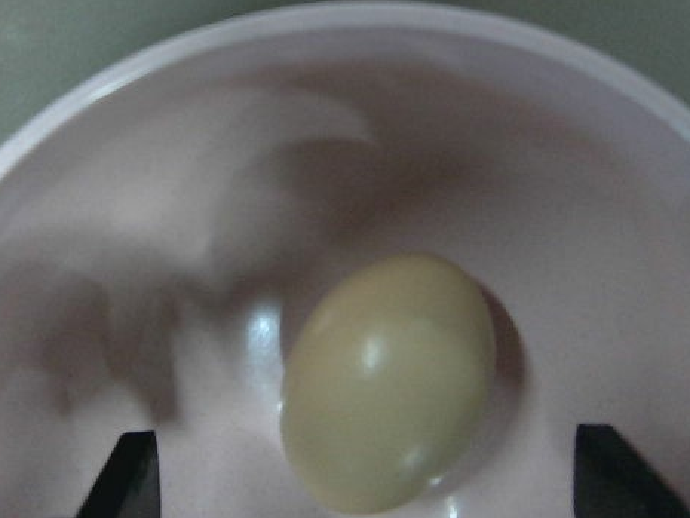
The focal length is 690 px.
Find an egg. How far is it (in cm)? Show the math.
Location: (391, 361)
Endpoints: (325, 505), (447, 261)
Size in the image = sqrt((447 - 325)^2 + (505 - 261)^2) = 273 px
True size: about 5.7 cm
Distance = focal length * true size / size in the image = 690 * 5.7 / 273 = 14.4 cm
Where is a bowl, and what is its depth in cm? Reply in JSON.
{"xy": [123, 273], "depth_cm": 14.7}
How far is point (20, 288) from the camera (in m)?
0.122
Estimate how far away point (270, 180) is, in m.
0.155
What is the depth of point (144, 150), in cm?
13.1
